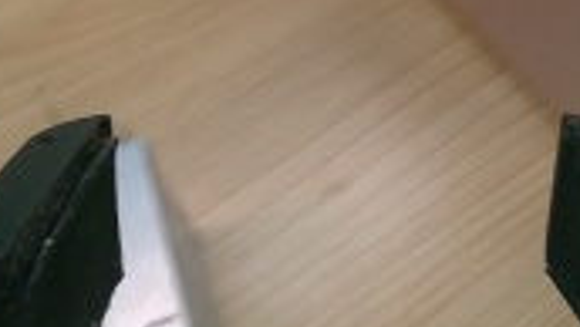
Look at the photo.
Estimate the camera's range to the spot at 156,274. (in centimetres) Format: JSON
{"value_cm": 16.4}
What's the camera's distance to the spot at 335,278? (in centimetres) Format: JSON
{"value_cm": 25.3}
What's the depth of the spot at 241,109 in this frame? (in centimetres) Format: JSON
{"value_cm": 27.5}
Please report the distance between the lens and the spot at 227,254. (in centimetres) Format: JSON
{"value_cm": 25.7}
I'd like to know the distance between the spot at 281,301 and the spot at 335,278. (in centimetres) Format: JSON
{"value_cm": 2.0}
Where along the depth axis is the spot at 251,129, counting from the camera? (in centimetres) Format: JSON
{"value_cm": 27.2}
